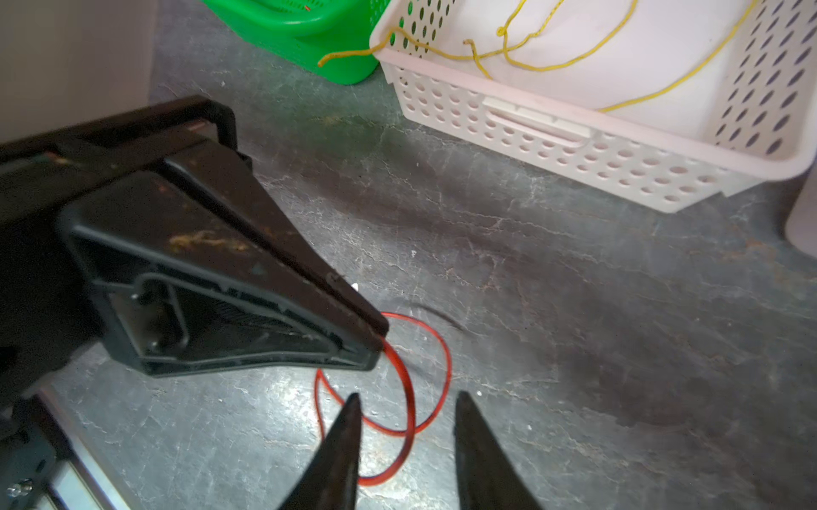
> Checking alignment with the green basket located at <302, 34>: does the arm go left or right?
left
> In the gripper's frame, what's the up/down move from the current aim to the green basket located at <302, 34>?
up: 12.6 cm
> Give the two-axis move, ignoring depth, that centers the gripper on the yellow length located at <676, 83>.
right: 22.4 cm, up: 9.7 cm
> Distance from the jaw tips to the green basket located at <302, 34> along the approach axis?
approximately 19.2 cm
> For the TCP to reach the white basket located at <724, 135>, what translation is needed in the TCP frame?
right: 22.0 cm, up: 6.6 cm, forward: 14.8 cm
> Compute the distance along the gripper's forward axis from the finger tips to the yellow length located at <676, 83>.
approximately 20.7 cm
